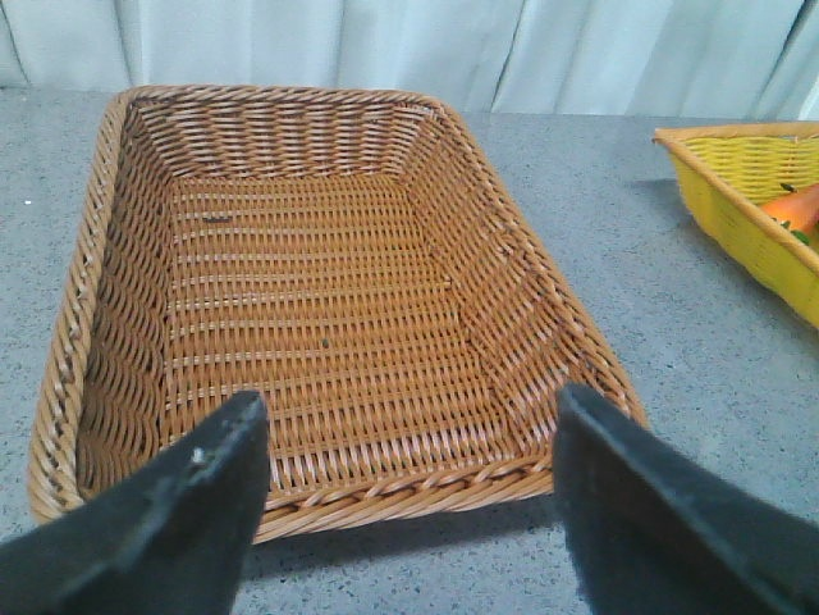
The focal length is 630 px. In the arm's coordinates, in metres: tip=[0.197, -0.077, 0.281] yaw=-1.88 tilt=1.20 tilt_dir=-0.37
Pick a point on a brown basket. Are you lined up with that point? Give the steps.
Brown basket: pixel (117, 347)
Going straight down, the gripper lands: below the picture
Error right in the picture ~ -0.107 m
Error up in the picture ~ 0.128 m
Picture right, in the arm's axes = (cos(yaw), sin(yaw)) = (cos(-1.88), sin(-1.88)) = (-0.304, -0.953)
Picture up, in the arm's axes = (-sin(yaw), cos(yaw)) = (0.953, -0.304)
Move = error right * picture right + error up * picture up = -0.107 * (-0.304, -0.953) + 0.128 * (0.953, -0.304) = (0.155, 0.063) m
Goal = tip + move = (0.197, -0.077) + (0.155, 0.063) = (0.352, -0.014) m
Length of the move = sqrt(0.155**2 + 0.063**2) = 0.167 m
Lined up (within 0.02 m)? 0.167 >= 0.02, so no
